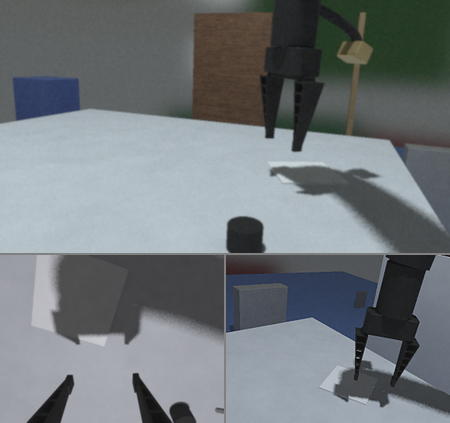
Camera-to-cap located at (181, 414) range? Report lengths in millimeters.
222 mm
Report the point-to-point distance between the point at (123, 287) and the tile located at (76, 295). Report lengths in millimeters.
57 mm
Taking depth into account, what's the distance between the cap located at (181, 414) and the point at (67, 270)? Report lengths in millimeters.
263 mm
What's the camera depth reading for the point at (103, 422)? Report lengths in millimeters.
262 mm
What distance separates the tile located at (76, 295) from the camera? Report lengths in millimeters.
169 mm
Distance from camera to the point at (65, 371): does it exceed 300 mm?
No
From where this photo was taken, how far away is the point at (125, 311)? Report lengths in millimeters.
178 mm
